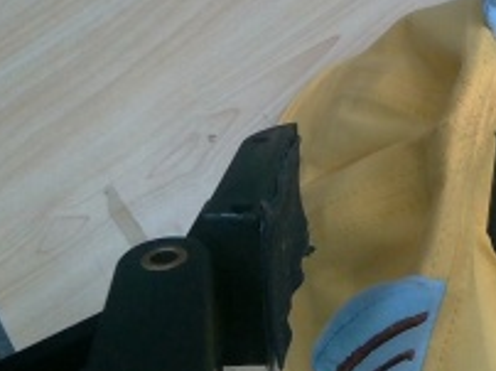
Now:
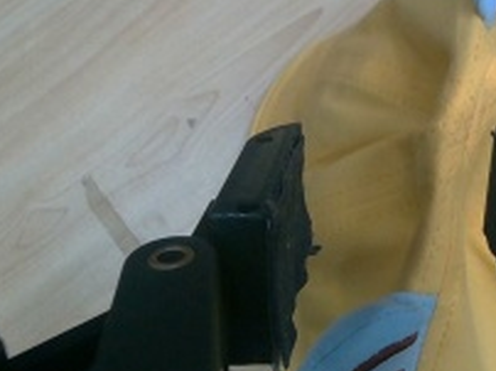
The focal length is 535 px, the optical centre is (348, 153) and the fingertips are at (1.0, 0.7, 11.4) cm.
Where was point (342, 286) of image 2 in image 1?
[354, 281]
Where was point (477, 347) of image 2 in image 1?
[484, 339]
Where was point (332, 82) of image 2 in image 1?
[348, 96]
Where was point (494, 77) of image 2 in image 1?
out of view
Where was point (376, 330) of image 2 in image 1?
[390, 305]
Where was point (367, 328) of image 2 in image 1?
[381, 302]
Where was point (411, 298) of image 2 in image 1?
[422, 280]
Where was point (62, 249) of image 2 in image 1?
[82, 254]
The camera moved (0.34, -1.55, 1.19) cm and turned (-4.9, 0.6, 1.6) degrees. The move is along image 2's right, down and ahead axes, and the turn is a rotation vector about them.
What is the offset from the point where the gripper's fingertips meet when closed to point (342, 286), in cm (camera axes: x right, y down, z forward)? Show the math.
In image 1: (354, 281)
Lens distortion: small
Without the rotation = (354, 281) rotated by (4.9, -0.6, -1.6) degrees = (351, 233)
Parallax in y = 233 - 286 = -53 px
Pixels from centre = 233 - 153 = 80 px
Depth = (focal length × move down - pixels from centre × move ahead) / parallax = (535 × (-1.55) - 80 × 1.19) / (-53) = (-829.25 - 95.2) / (-53) = -924.45 / (-53) = 17.4 cm
Right of the camera = (x - centre x) × depth / focal length = (342 - 348) × 17.4 / 535 = -0.2 cm
Down from the camera = (y - centre y) × depth / focal length = (286 - 153) × 17.4 / 535 = 4.3 cm
From the fingertips = (right, down, depth) - fingertips = (-0.2, 4.3, 17.4) - (1.0, 0.7, 11.4) = (-1.2, 3.6, 6.0) cm
Between the fingers? no
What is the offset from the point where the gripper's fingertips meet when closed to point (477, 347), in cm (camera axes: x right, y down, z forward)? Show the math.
In image 1: (484, 339)
Lens distortion: small
Without the rotation = (484, 339) rotated by (4.9, -0.6, -1.6) degrees = (479, 285)
Parallax in y = 285 - 347 = -62 px
Pixels from centre = 285 - 153 = 132 px
Depth = (focal length × move down - pixels from centre × move ahead) / parallax = (535 × (-1.55) - 132 × 1.19) / (-62) = (-829.25 - 157.08) / (-62) = -986.33 / (-62) = 15.9 cm
Right of the camera = (x - centre x) × depth / focal length = (477 - 348) × 15.9 / 535 = 3.8 cm
Down from the camera = (y - centre y) × depth / focal length = (347 - 153) × 15.9 / 535 = 5.8 cm
From the fingertips = (right, down, depth) - fingertips = (3.8, 5.8, 15.9) - (1.0, 0.7, 11.4) = (2.8, 5.1, 4.5) cm
Between the fingers? no
